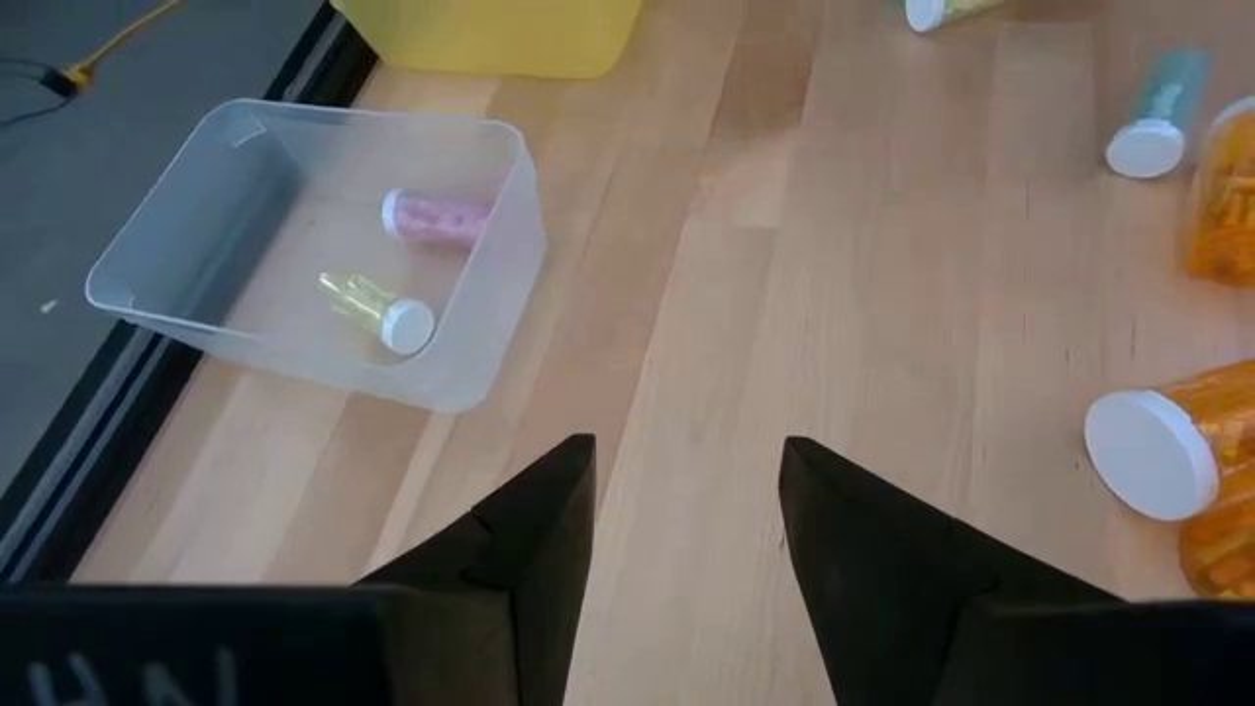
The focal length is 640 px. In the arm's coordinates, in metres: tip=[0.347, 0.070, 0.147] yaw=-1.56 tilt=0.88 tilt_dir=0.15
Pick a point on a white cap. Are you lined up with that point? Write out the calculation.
White cap: at (1152, 457)
Spot straight below the gripper: (726, 611)
Gap right in the picture ≈ 0.148 m
Gap up in the picture ≈ 0.040 m
Picture right, in the arm's axes = (cos(yaw), sin(yaw)) = (cos(-1.56), sin(-1.56)) = (0.011, -1.000)
Picture up, in the arm's axes = (-sin(yaw), cos(yaw)) = (1.000, 0.011)
Move = gap right · picture right + gap up · picture up = 0.148 · (0.011, -1.000) + 0.040 · (1.000, 0.011) = (0.042, -0.148) m
Target = tip + move = (0.347, 0.070) + (0.042, -0.148) = (0.389, -0.078) m
Distance to move = √(0.042² + (-0.148)²) = 0.154 m
Lined up (within 0.02 m)? 0.154 ≥ 0.02, so no
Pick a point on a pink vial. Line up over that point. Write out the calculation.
Pink vial: at (424, 218)
Spot straight below the gripper: (726, 611)
Gap right in the picture ≈ -0.144 m
Gap up in the picture ≈ 0.195 m
Picture right, in the arm's axes = (cos(yaw), sin(yaw)) = (cos(-1.56), sin(-1.56)) = (0.011, -1.000)
Picture up, in the arm's axes = (-sin(yaw), cos(yaw)) = (1.000, 0.011)
Move = gap right · picture right + gap up · picture up = -0.144 · (0.011, -1.000) + 0.195 · (1.000, 0.011) = (0.193, 0.146) m
Target = tip + move = (0.347, 0.070) + (0.193, 0.146) = (0.540, 0.216) m
Distance to move = √(0.193² + 0.146²) = 0.242 m
Already lined up (within 0.02 m)? 0.242 ≥ 0.02, so no
